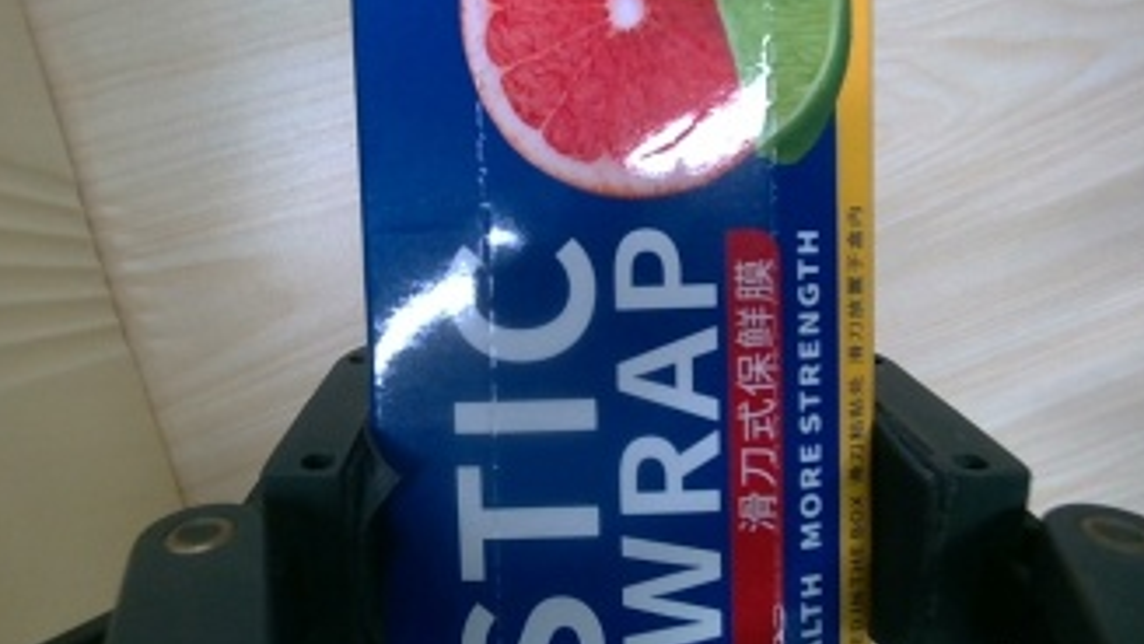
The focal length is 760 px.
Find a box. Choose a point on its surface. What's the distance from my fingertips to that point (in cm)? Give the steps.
Where the fingertips would meet: pixel (596, 397), depth ≈ 11.4 cm
Box: pixel (617, 75), depth ≈ 7.6 cm
Forward = object depth - fingertip depth = 7.6 - 11.4 = -3.8 cm
Right of the fingertips ≈ -0.1 cm
Down from the fingertips ≈ -3.5 cm
Total distance = √(forward² + right² + down²) = √((-3.8)² + (-0.1)² + (-3.5)²) = 5.2 cm
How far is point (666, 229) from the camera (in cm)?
7.7
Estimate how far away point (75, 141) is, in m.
0.24
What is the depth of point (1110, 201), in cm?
30.4
